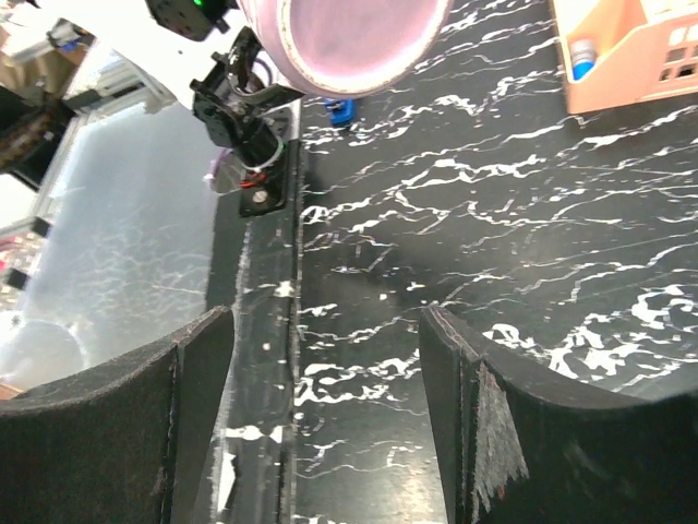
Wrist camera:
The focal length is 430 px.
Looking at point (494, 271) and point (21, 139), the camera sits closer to point (494, 271).
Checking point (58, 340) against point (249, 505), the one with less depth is point (249, 505).
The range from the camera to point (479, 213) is 0.447m.
